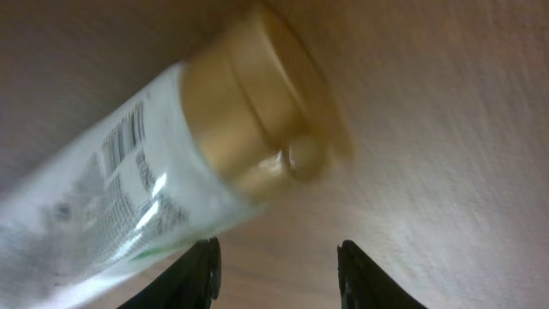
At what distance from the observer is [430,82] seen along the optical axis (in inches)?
3.71

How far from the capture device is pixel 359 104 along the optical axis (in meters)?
0.101

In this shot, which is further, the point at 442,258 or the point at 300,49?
the point at 442,258

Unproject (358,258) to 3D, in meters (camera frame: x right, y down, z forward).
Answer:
(0.024, 0.030, 0.078)

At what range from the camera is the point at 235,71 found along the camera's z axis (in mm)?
88

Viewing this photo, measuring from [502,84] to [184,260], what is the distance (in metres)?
0.114

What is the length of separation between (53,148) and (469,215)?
18.5cm

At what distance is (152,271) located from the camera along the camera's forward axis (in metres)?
0.156

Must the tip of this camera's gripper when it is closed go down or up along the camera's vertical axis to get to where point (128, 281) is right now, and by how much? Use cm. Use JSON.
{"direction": "down", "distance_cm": 4.0}

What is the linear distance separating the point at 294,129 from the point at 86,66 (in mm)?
87

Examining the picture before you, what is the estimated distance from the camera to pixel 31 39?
0.108 metres

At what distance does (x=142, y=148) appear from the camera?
99 millimetres

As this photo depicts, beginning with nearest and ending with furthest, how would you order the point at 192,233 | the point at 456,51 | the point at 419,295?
the point at 456,51 → the point at 192,233 → the point at 419,295

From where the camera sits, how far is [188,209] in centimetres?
10.4

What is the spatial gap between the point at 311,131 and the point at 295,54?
2.7 cm

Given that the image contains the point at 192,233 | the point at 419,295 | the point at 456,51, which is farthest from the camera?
the point at 419,295

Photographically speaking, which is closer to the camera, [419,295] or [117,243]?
[117,243]

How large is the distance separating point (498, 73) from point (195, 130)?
0.102 metres

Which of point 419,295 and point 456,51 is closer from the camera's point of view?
point 456,51

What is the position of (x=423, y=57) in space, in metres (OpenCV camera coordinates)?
(0.050, -0.032, 0.091)

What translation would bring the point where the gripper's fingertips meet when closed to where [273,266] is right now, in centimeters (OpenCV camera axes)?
(0.1, 2.2, 4.5)

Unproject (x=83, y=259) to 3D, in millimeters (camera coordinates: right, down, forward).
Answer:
(-82, 46, 120)

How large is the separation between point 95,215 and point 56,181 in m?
0.025

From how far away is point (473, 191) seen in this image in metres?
0.108

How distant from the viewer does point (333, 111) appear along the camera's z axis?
103mm

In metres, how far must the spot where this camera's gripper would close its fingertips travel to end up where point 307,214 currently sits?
0.034

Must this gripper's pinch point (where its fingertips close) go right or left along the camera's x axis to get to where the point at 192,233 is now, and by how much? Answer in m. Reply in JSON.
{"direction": "left", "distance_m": 0.032}
